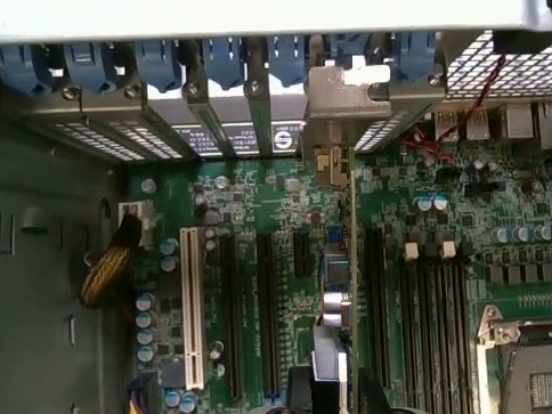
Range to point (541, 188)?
Around 0.254 m.
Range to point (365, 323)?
Around 0.252 m.
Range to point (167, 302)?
Around 0.254 m.
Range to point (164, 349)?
Around 0.252 m.
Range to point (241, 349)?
Around 0.251 m.
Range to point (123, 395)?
Around 0.242 m.
